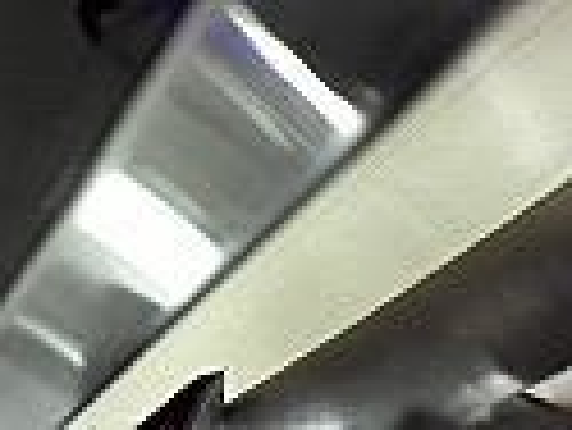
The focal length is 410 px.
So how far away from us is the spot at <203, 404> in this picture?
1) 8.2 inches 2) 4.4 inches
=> 2) 4.4 inches
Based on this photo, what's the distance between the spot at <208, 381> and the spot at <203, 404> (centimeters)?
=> 0.7 centimeters
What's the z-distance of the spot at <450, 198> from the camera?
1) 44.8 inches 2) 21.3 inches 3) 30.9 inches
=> 3) 30.9 inches
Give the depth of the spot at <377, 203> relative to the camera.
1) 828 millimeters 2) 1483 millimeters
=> 1) 828 millimeters
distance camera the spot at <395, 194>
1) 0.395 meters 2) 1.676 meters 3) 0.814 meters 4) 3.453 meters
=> 3) 0.814 meters
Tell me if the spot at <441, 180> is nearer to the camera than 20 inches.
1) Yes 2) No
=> 2) No
